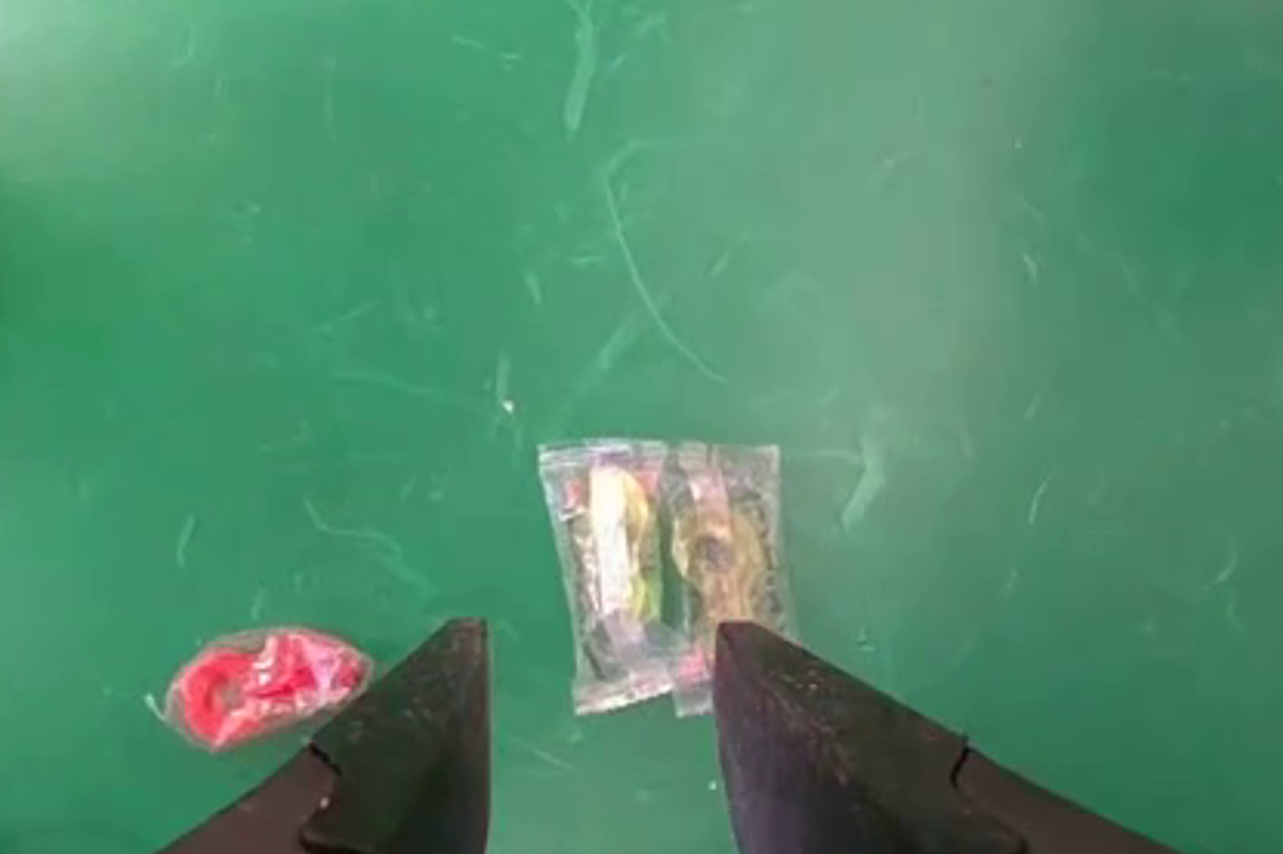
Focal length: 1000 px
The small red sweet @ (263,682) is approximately 2.7cm in width.
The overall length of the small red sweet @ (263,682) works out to 5.7cm.
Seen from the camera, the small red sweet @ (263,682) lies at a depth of 28.6cm.
